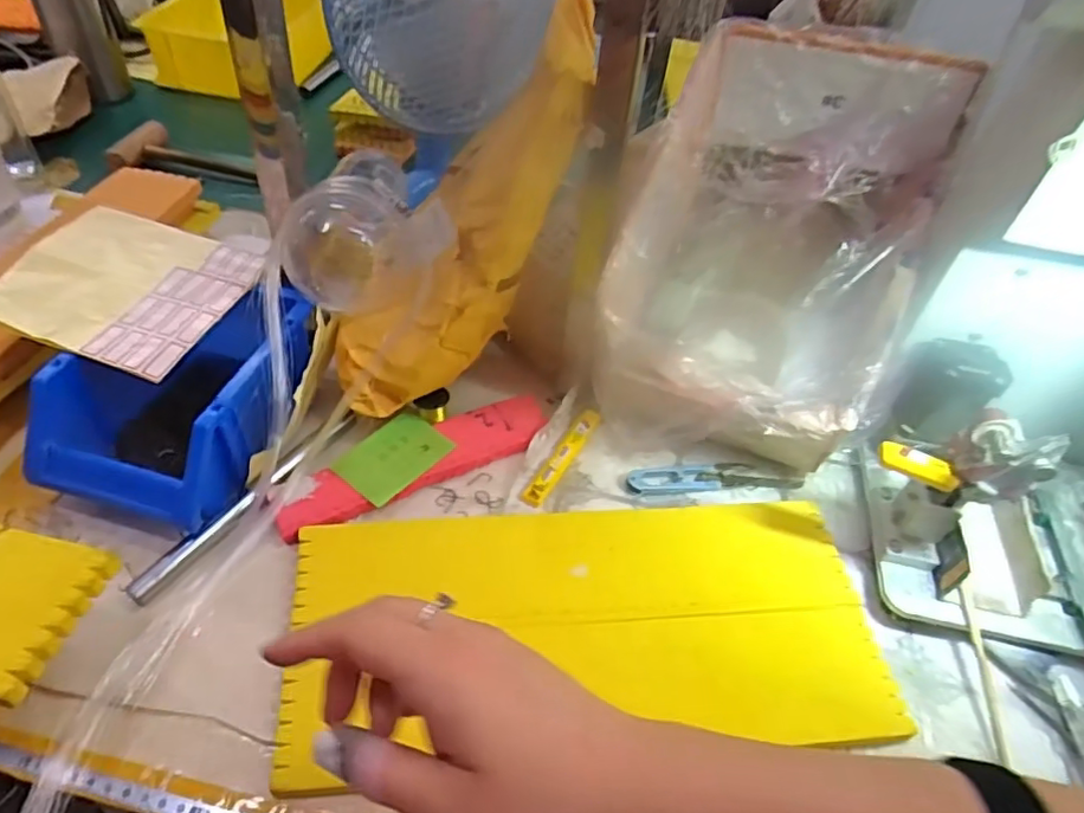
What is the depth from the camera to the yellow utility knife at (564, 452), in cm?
49.8
